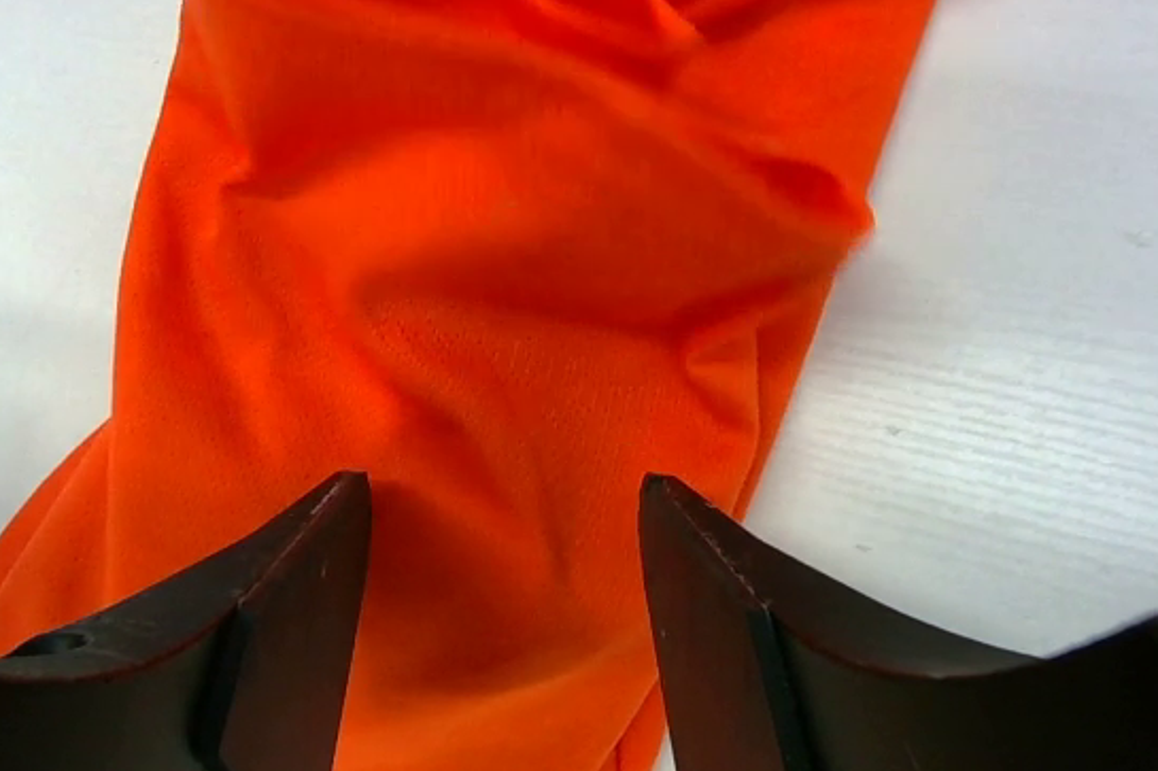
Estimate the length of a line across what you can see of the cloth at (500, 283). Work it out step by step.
Physical size: about 13.4 cm
Edges: (150, 158), (790, 387)
Size in the image = sqrt((790 - 150)^2 + (387 - 158)^2) = 680 px
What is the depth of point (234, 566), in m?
0.099
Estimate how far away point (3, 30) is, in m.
0.228
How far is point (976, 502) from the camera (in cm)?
17.2
